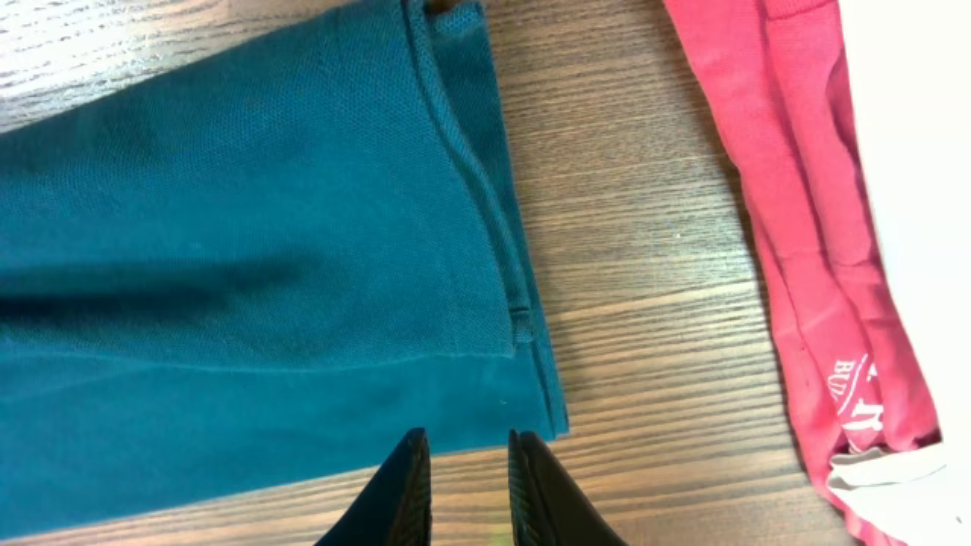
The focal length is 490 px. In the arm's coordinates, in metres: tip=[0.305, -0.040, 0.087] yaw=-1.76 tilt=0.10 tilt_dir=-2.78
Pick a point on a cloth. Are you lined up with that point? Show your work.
Cloth: at (270, 310)
Spot straight below the gripper: (468, 257)
Error right in the picture ≈ -0.070 m
Error up in the picture ≈ -0.021 m
Picture right, in the arm's axes = (cos(yaw), sin(yaw)) = (cos(-1.76), sin(-1.76)) = (-0.188, -0.982)
Picture up, in the arm's axes = (-sin(yaw), cos(yaw)) = (0.982, -0.188)
Move = error right × picture right + error up × picture up = -0.070 × (-0.188, -0.982) + (-0.021) × (0.982, -0.188) = (-0.007, 0.073) m
Goal = tip + move = (0.305, -0.040) + (-0.007, 0.073) = (0.298, 0.033) m
Distance to move = √((-0.007)² + 0.073²) = 0.073 m
Lined up (within 0.02 m)? 0.073 ≥ 0.02, so no
